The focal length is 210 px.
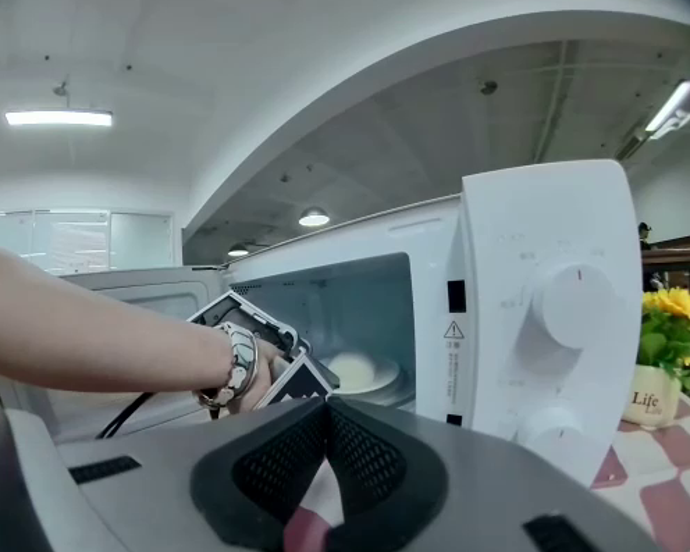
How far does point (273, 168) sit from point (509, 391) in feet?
12.201

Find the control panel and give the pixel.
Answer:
(551, 306)

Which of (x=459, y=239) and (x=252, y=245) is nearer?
(x=459, y=239)

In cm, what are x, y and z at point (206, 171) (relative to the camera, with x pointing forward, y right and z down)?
(219.2, -166.9, -133.2)

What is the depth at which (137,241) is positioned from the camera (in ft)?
7.409

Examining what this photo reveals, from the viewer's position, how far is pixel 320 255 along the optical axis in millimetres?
206

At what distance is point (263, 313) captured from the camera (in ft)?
0.662

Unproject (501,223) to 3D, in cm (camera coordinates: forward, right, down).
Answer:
(9.9, 8.3, -3.0)

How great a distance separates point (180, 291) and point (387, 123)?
3213 millimetres

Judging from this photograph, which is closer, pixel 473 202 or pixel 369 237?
pixel 473 202

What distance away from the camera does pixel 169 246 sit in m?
2.660

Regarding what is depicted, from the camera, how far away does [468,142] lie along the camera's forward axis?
9.442ft

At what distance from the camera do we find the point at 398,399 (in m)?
0.240

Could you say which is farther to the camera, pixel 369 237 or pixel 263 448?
pixel 369 237

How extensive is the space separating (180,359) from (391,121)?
3320 millimetres

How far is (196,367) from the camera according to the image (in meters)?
0.113

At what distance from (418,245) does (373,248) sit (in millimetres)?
37

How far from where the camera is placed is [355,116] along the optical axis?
2396 mm
